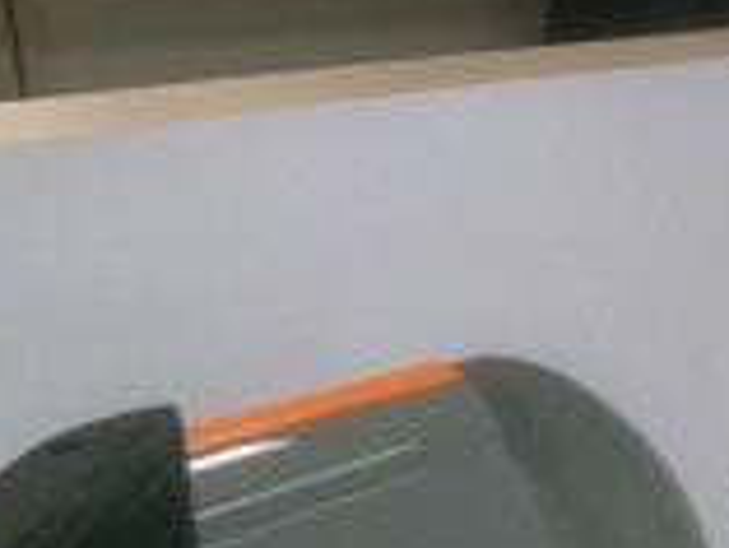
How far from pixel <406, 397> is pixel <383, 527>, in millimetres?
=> I get 45mm.
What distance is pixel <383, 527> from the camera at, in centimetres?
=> I'd say 21.9cm.
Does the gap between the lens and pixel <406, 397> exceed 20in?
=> Nope.
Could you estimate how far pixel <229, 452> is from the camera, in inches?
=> Roughly 9.3in from the viewpoint.
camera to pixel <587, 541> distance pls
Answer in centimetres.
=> I'd say 20.8cm.
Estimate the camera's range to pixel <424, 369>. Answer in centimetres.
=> The depth is 27.1cm.
